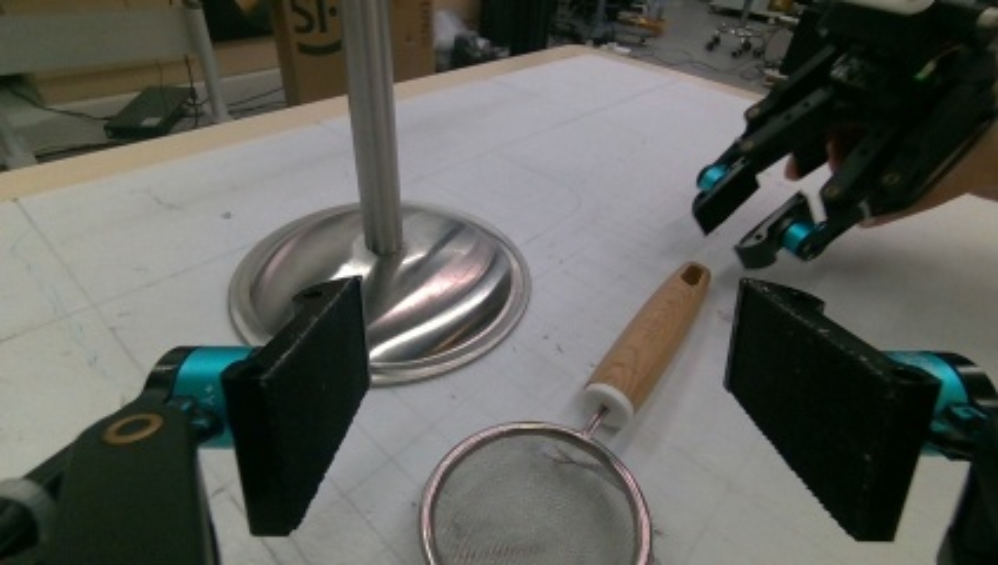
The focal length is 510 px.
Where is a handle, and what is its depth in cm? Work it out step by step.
Position in the image: (624, 377)
Endpoints: (629, 328), (672, 356)
Apparent size = √((672 − 629)² + (356 − 328)²) = 51 px
Physical size ≈ 2.1 cm
Distance from the camera = focal length × physical size / apparent size = 510 × 2.1 / 51 = 21.0 cm
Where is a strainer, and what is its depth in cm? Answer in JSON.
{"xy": [530, 495], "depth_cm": 17.7}
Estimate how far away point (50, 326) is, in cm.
22.2
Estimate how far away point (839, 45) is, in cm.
25.5
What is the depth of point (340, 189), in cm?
33.5
